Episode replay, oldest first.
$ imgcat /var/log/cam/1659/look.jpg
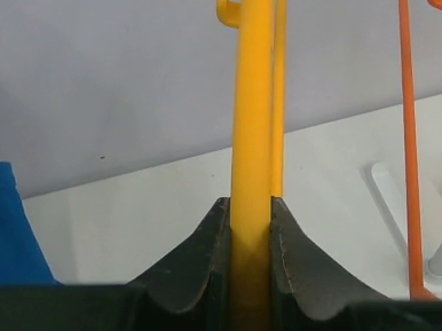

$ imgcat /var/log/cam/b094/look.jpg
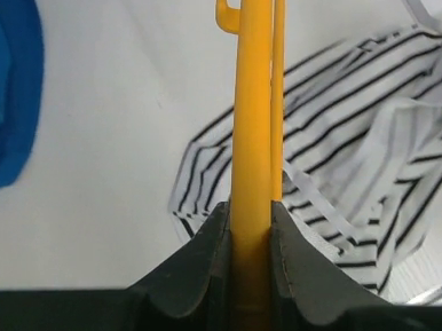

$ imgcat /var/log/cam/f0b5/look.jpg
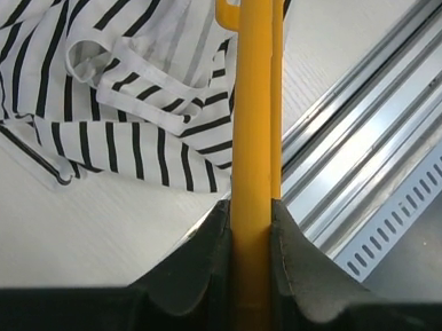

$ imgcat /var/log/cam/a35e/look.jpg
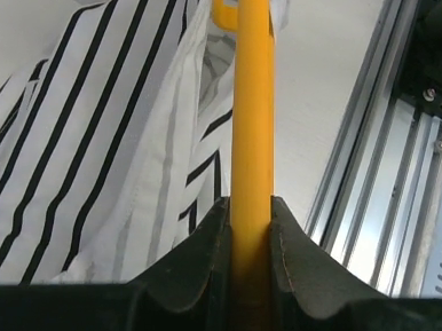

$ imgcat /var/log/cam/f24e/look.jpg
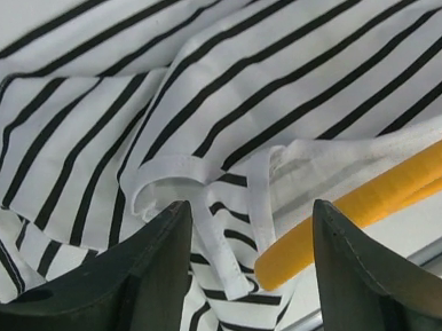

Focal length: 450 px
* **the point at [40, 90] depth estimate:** 22.9 centimeters
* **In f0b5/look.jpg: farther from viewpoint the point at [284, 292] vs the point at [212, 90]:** The point at [212, 90]
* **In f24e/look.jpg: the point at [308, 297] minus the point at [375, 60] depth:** 7.4 centimeters
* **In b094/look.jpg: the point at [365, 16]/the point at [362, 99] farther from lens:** The point at [365, 16]
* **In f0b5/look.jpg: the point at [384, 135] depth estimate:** 42.1 centimeters
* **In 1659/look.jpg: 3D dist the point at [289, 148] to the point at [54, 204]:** 38.1 centimeters
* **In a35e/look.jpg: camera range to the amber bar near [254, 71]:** 12.8 centimeters
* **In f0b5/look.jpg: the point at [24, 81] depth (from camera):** 30.7 centimeters
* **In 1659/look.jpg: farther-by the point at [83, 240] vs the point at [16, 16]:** 17.7 centimeters
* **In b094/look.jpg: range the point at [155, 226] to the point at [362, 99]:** 22.2 centimeters
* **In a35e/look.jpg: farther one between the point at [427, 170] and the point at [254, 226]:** The point at [427, 170]
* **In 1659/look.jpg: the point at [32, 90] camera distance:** 57.0 centimeters
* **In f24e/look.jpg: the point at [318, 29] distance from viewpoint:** 24.2 centimeters
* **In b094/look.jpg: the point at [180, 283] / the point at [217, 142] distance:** 35.3 centimeters
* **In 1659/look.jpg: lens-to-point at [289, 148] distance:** 73.8 centimeters
